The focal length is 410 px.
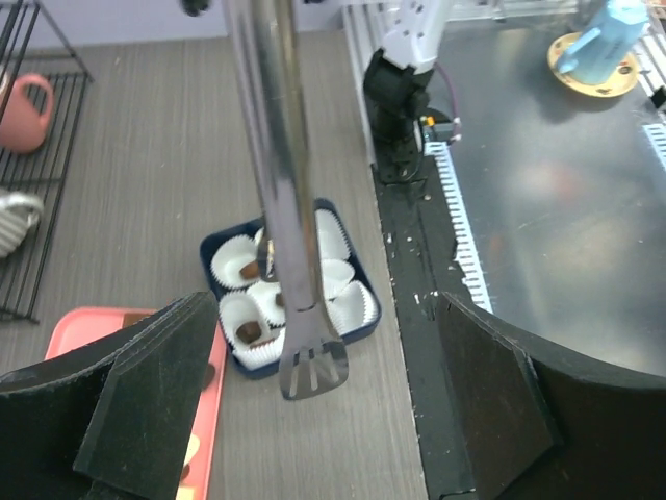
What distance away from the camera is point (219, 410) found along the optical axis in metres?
0.485

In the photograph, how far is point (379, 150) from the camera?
0.638 metres

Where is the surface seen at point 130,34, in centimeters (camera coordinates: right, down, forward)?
(-37.2, -39.7, 73.8)

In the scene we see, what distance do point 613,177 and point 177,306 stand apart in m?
0.713

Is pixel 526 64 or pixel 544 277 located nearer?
pixel 544 277

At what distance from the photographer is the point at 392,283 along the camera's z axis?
0.556 m

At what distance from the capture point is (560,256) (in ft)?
1.885

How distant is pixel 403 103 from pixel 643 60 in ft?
1.730

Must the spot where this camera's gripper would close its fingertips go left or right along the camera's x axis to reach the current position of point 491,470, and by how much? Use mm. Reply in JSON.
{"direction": "right", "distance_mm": 43}

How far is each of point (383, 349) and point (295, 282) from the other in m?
0.343

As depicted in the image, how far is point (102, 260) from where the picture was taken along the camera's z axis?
56.1cm

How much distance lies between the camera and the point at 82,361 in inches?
3.26

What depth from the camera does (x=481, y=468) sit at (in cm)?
10.8

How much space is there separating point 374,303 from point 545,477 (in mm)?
413

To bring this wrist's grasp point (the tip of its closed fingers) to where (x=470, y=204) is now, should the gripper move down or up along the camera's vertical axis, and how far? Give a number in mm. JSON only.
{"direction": "up", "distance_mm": 89}

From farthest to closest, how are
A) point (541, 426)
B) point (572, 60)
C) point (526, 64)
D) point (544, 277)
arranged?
point (526, 64), point (572, 60), point (544, 277), point (541, 426)

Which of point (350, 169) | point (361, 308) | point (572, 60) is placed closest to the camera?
point (361, 308)

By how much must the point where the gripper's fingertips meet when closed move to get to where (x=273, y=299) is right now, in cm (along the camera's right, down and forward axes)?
(-7.5, 4.3, 38.1)

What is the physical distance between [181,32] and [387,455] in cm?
77.5

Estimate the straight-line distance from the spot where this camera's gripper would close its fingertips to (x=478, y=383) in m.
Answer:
0.060

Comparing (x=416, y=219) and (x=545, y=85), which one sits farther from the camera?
(x=545, y=85)

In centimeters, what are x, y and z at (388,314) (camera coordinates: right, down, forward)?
(7.2, 8.1, 53.8)

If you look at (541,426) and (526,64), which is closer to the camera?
(541,426)

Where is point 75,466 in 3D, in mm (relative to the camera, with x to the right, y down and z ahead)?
(-44, 36, 68)

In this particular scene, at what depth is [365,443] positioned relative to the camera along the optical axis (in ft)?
1.554

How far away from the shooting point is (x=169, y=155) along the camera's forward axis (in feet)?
2.084

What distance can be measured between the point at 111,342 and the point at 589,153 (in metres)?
0.743
